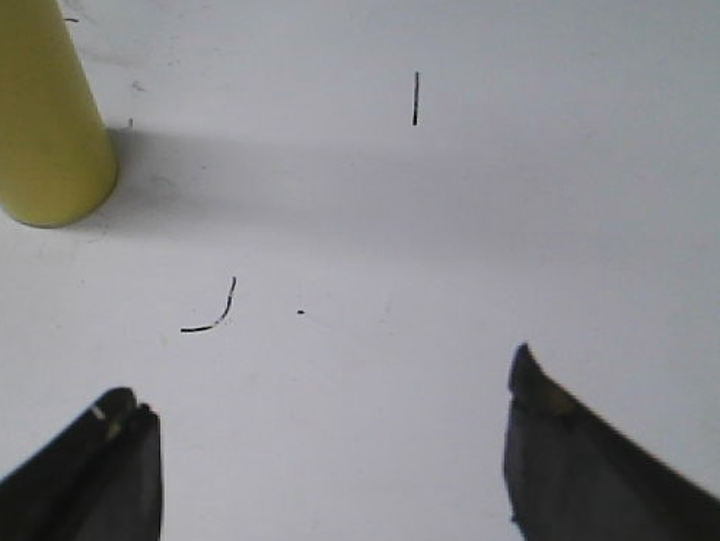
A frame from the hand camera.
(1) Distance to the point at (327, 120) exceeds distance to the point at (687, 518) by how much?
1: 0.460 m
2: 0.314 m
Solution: 2
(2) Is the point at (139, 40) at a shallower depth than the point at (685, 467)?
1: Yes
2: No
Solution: 2
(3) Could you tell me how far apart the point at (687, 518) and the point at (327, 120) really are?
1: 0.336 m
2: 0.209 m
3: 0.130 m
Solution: 1
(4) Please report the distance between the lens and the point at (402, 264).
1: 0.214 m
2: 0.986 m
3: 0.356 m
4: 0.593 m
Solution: 3
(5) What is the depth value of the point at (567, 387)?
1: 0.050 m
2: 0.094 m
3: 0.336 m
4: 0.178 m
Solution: 3
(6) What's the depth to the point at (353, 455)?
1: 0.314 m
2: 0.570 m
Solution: 1
